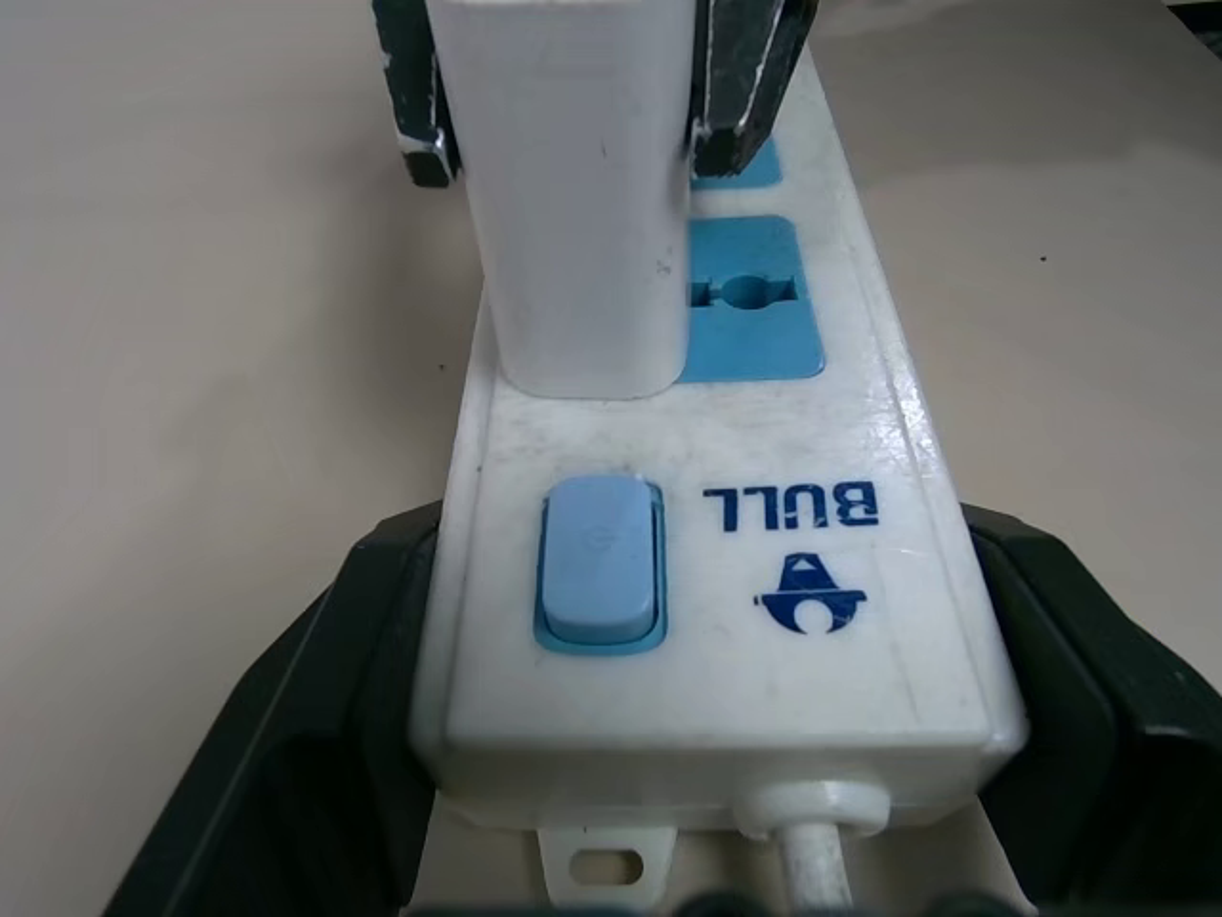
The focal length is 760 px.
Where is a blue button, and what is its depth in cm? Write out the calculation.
Location: (596, 572)
Edges: (541, 560), (655, 560)
Size in the image = 655 - 541 = 114 px
True size ≈ 1.1 cm
Depth = focal length × true size / size in the image = 760 × 1.1 / 114 = 7.3 cm
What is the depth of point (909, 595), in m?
0.072
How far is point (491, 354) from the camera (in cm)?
9.7
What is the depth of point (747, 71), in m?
0.067
